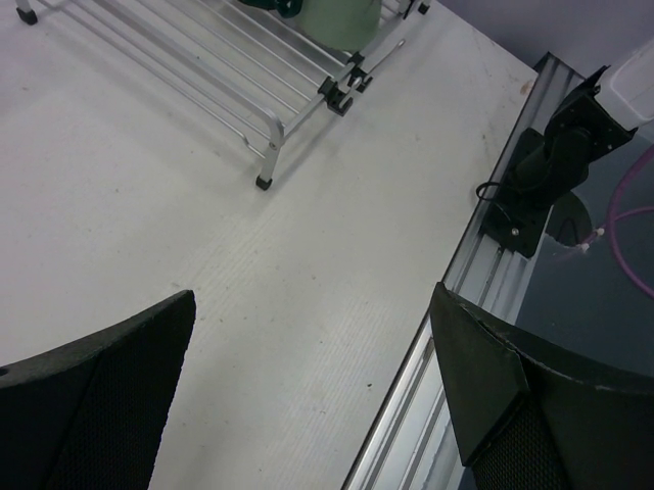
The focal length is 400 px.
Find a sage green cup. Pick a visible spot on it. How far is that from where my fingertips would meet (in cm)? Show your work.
Where the fingertips would meet: pixel (311, 314), depth ≈ 14.8 cm
Sage green cup: pixel (341, 25), depth ≈ 42.8 cm
Forward = object depth − fingertip depth = 42.8 − 14.8 = 28.0 cm
Right of the fingertips ≈ 1.7 cm
Down from the fingertips ≈ -26.6 cm
Total distance = √(forward² + right² + down²) = √(28.0² + 1.7² + (-26.6)²) = 38.7 cm
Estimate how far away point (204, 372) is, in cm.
32.8
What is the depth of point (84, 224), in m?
0.345
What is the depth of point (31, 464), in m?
0.070
